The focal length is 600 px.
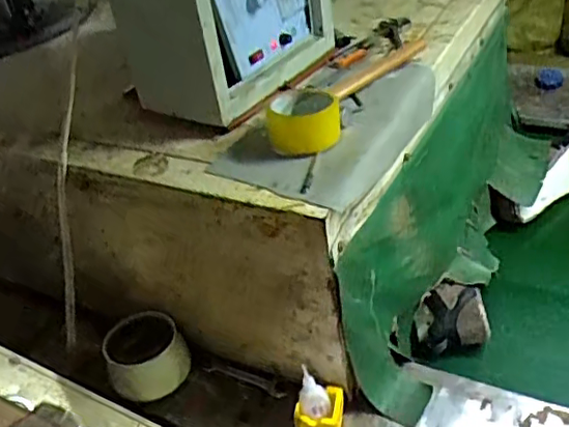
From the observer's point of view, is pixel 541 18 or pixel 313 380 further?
pixel 541 18

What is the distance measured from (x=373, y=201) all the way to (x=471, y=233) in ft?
1.091

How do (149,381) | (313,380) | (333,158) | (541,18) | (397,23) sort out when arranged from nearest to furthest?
(333,158), (313,380), (149,381), (397,23), (541,18)

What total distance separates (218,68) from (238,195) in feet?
0.601

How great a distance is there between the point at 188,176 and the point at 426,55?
1.439 feet

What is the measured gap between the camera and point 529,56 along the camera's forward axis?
213.5 centimetres

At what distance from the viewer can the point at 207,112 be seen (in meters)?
0.838

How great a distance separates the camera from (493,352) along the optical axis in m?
0.913

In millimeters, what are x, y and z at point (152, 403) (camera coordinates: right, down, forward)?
(-197, 285, 914)

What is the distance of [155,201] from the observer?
2.604ft

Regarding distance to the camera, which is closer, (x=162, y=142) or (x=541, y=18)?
(x=162, y=142)

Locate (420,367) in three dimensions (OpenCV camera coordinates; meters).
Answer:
(0.200, 0.227, 0.879)

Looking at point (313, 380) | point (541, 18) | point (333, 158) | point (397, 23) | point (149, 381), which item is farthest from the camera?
point (541, 18)

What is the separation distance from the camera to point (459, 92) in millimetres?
993

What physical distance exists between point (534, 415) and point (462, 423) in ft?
0.311

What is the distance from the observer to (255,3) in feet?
2.946

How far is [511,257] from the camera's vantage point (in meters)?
1.076

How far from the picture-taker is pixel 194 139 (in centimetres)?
84.3

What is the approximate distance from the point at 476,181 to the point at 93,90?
2.189ft

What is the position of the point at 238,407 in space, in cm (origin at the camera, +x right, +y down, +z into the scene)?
(-6.8, 29.2, 90.9)

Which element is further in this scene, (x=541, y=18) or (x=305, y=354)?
(x=541, y=18)

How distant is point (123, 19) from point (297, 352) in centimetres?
51.7

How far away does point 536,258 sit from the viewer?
109.0 centimetres
